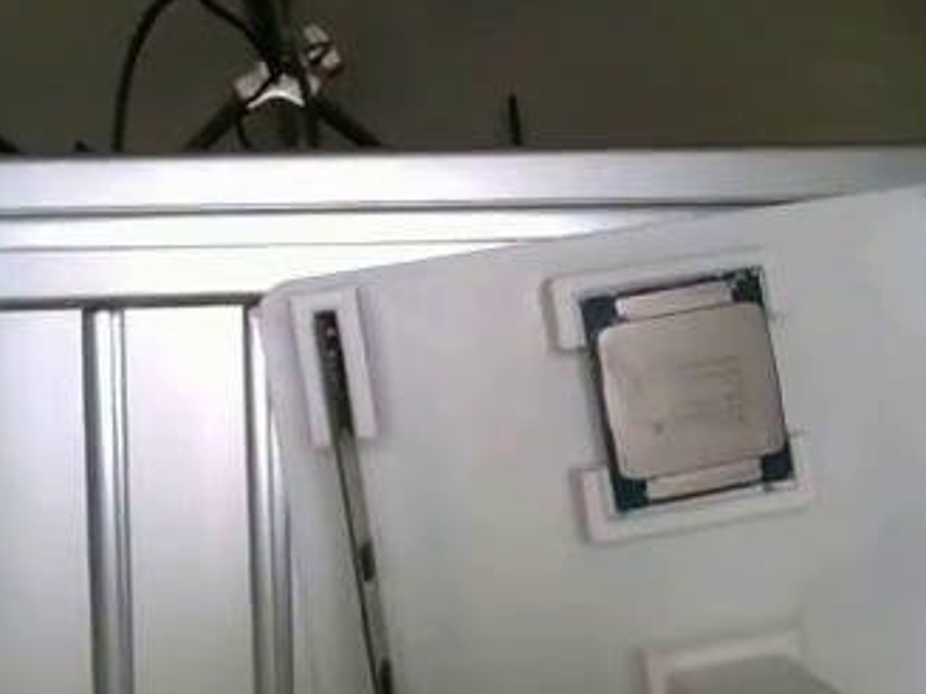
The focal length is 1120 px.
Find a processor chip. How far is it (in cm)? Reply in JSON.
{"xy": [687, 362], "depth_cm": 26.5}
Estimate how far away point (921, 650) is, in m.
0.282
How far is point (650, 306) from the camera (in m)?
0.266
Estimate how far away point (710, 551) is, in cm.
27.8
